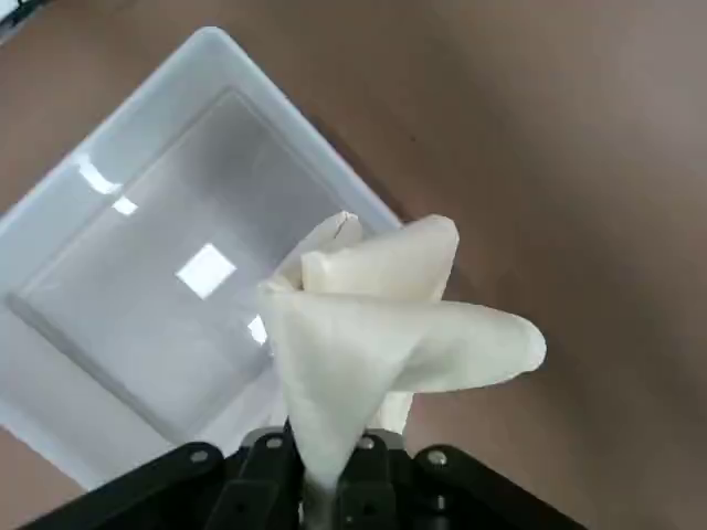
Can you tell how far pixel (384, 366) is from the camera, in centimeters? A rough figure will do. 14 centimeters
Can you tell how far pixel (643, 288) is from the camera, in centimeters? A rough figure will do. 47 centimeters
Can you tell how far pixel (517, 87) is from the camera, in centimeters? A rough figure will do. 43 centimeters
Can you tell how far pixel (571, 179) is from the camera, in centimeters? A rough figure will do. 45 centimeters
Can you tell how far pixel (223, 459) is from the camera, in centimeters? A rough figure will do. 11 centimeters
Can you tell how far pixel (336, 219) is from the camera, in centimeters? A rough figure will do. 16 centimeters
